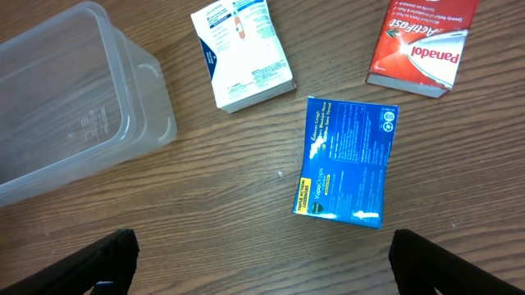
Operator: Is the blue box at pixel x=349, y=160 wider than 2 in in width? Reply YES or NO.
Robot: YES
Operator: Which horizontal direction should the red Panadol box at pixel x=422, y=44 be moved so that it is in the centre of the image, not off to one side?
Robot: left
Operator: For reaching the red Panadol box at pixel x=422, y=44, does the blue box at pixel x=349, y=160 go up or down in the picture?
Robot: up
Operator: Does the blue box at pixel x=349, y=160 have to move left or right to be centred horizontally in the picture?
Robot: left
